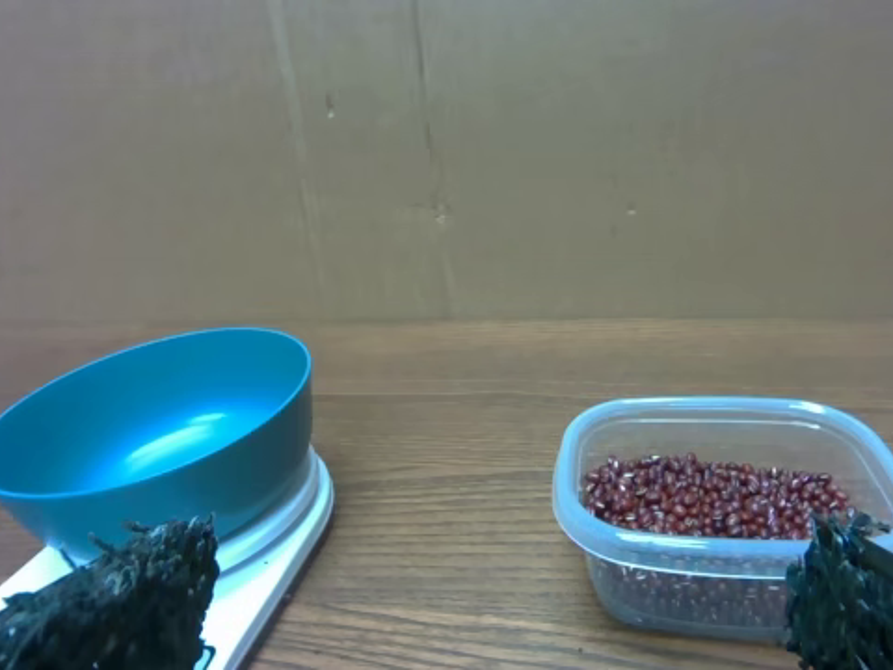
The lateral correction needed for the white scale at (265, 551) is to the left.
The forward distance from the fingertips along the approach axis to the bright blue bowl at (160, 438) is 26 centimeters.
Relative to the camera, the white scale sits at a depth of 33 centimeters.
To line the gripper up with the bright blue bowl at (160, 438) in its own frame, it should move 23 centimeters to the left and 16 centimeters down.
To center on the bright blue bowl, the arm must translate left.
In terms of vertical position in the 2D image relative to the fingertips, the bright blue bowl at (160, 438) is further up.
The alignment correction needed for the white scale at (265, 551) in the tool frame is 14 centimeters to the left and 17 centimeters down.
